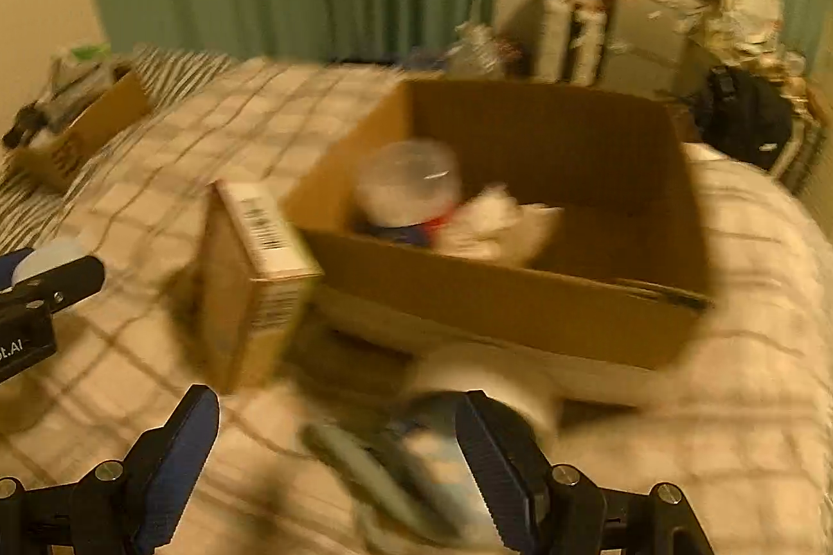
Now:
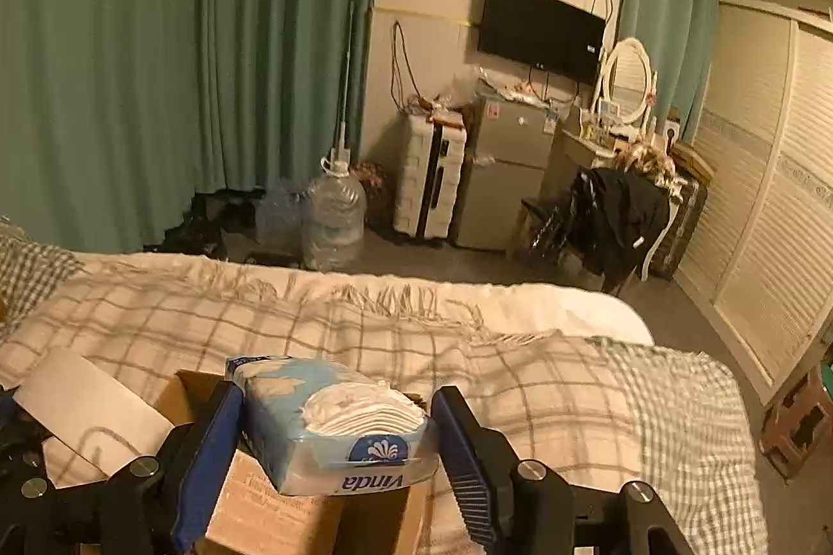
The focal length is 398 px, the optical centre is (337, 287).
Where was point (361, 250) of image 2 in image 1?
hidden
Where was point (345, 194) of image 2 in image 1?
[483, 60]
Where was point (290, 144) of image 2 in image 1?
[420, 15]
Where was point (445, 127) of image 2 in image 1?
[581, 9]
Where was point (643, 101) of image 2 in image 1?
[766, 26]
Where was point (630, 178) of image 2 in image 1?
[759, 83]
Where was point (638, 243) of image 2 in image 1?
[766, 148]
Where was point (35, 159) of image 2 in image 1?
[168, 4]
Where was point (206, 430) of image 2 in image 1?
on the gripper
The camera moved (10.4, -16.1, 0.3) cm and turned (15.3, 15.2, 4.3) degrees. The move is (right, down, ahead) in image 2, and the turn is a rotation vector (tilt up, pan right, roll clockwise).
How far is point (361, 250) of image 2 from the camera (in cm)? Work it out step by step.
Same point in image 1: hidden, so can't triangulate
Depth ≈ 188.2 cm
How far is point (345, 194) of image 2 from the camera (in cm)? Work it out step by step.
Same point in image 1: (483, 60)
Lens distortion: too large to triangulate
Depth ≈ 164.1 cm
